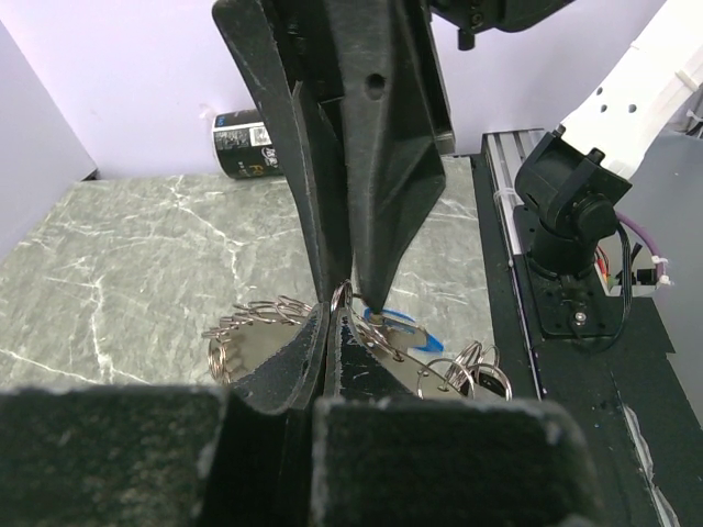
Q: Between the spot at pixel (225,88) and the spot at pixel (85,305), what's the distance, in cm? A rough figure will do.
A: 38
Q: What distance separates the spot at pixel (506,361) from the camera, in cm? A rough figure will do.
A: 42
Q: Which sits further from the lens, the spot at pixel (85,305) or the spot at pixel (179,219)?
A: spot at pixel (179,219)
Q: How far back from the lens is the spot at pixel (237,174), in cm? A rough figure will do.
A: 68
Q: What depth does the camera see the spot at pixel (452,78) at, in cm? A rough figure will do.
A: 63
Q: Please tell me the depth of the spot at pixel (225,88) as seen from the camera. Use cm. A rough figure will do.
A: 67
Q: How far into the scene is the spot at pixel (241,239), counting from the camera, in cm? A rough figure will do.
A: 60
